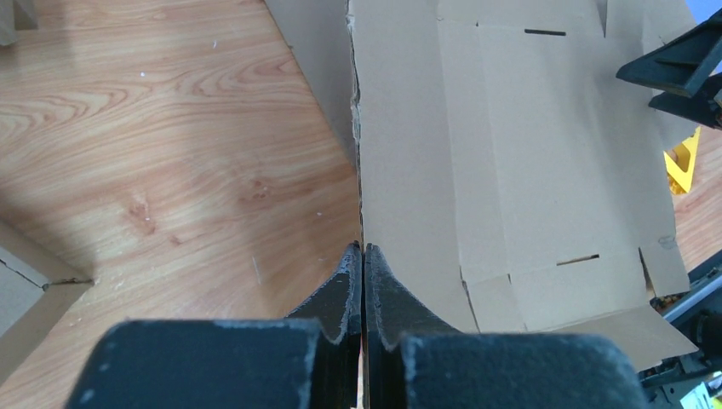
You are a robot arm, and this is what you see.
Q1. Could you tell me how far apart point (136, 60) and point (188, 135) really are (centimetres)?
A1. 7.4 cm

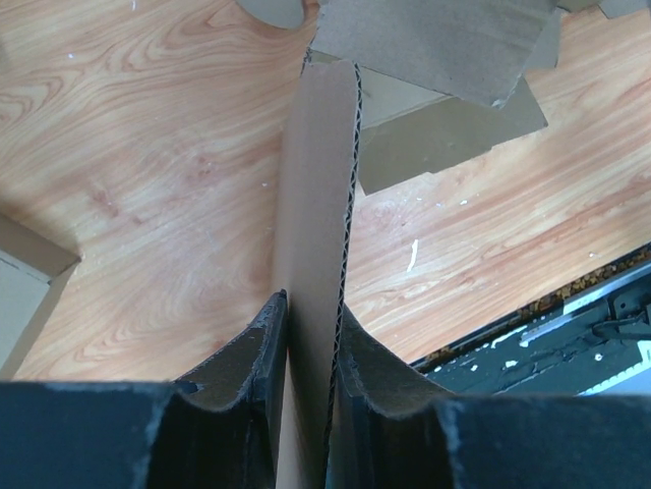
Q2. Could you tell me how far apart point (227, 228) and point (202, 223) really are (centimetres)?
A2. 2.2 cm

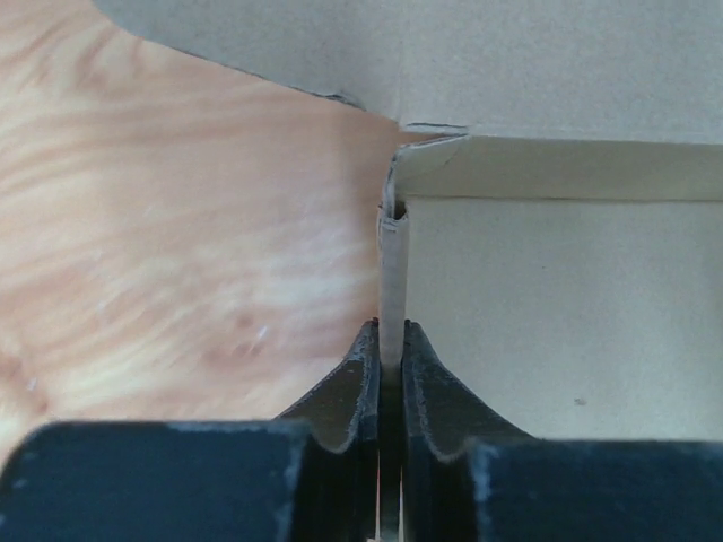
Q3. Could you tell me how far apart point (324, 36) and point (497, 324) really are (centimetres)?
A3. 10.8 cm

